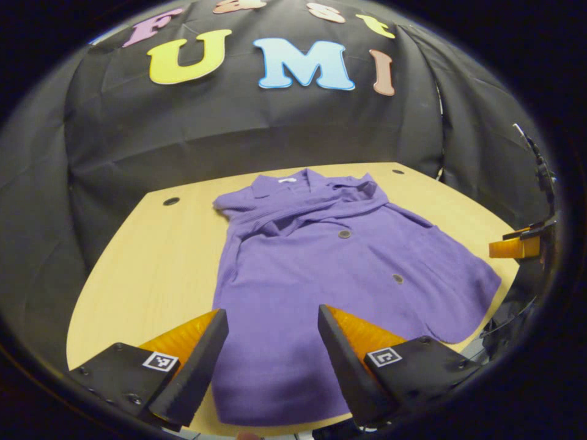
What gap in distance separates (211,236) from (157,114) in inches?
25.76

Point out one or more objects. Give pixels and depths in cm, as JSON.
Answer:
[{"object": "wooden table", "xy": [147, 269], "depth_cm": 28.7}, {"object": "collar", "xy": [306, 183], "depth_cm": 65.4}, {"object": "purple buttoned garment", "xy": [318, 269], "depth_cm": 29.6}]

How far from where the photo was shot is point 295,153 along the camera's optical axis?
2.554 ft

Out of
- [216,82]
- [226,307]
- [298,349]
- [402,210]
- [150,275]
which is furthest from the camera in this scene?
[216,82]

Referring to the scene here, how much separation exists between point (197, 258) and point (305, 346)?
0.254m

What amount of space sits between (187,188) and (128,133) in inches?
16.50

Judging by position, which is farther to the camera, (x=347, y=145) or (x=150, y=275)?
(x=347, y=145)

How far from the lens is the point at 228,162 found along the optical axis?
0.733 metres

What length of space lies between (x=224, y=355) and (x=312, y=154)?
2.689 ft

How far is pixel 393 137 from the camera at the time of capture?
822 mm

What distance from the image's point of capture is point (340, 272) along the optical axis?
0.287 m

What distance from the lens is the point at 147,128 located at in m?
0.548

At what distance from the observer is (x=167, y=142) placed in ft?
2.006

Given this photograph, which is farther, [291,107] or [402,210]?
[291,107]

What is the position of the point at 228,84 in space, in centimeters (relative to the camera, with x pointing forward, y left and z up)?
(55.7, 22.7, 60.6)

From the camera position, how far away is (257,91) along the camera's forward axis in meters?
0.599

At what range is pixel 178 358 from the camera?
5.8cm

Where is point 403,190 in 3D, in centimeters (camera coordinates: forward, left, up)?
(59.9, -38.8, 11.7)
